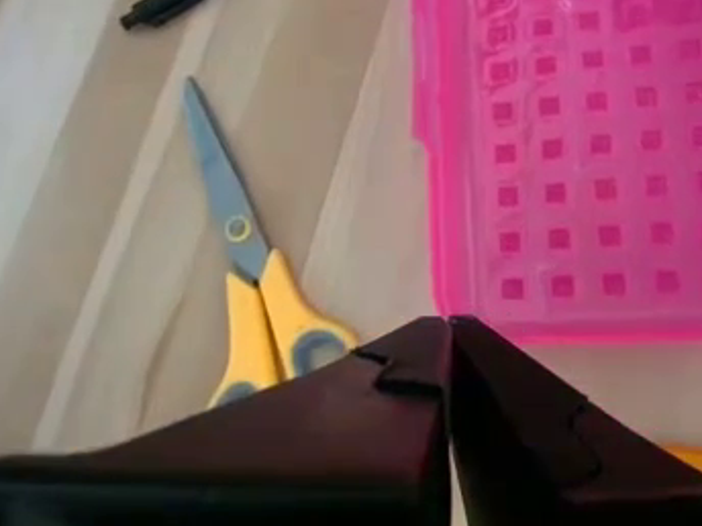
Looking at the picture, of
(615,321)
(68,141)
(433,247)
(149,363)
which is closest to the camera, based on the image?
(615,321)

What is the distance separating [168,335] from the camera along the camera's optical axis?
267 mm

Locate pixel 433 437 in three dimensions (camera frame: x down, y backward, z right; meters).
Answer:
(0.016, -0.063, 0.008)

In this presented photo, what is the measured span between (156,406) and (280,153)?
0.11 meters

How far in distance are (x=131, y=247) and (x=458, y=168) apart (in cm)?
14.1

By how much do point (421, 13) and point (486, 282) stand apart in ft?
0.36

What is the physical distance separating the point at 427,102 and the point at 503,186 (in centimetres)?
4.4

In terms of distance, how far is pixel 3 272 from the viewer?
0.30 meters

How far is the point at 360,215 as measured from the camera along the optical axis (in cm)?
25.7

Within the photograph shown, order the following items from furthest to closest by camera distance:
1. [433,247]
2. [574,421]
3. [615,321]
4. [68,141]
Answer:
1. [68,141]
2. [433,247]
3. [615,321]
4. [574,421]

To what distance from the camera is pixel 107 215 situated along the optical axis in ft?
0.95

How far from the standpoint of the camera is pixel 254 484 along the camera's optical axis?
3.7 centimetres

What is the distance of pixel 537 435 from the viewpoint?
68 mm

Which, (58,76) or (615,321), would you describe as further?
(58,76)

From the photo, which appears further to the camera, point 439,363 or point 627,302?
point 627,302

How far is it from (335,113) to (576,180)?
0.10 m

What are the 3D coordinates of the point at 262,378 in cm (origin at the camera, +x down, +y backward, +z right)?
(4.1, -24.2, -3.2)

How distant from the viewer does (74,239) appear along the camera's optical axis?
291 mm

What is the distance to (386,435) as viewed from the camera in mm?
57

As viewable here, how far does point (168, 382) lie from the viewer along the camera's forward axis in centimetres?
26.2

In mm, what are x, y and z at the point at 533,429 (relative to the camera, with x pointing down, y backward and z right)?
(17, -70, 19)

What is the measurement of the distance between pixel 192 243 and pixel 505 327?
0.13 m

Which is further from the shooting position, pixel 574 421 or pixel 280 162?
pixel 280 162
